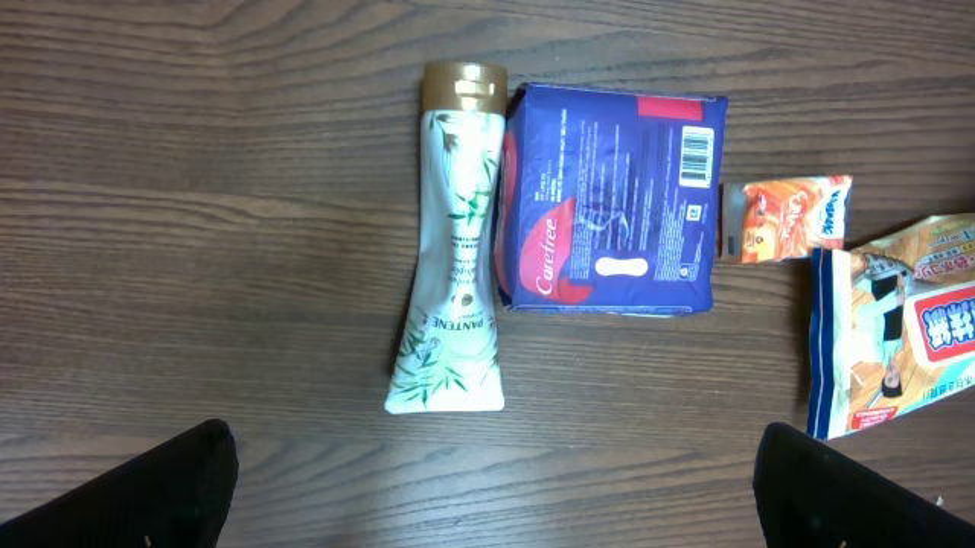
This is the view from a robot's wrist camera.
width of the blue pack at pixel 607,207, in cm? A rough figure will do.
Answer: 12 cm
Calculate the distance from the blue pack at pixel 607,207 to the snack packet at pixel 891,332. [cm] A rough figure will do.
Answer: 23 cm
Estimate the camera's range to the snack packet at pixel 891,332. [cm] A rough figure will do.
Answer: 33 cm
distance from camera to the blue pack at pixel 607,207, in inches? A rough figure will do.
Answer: 11 in
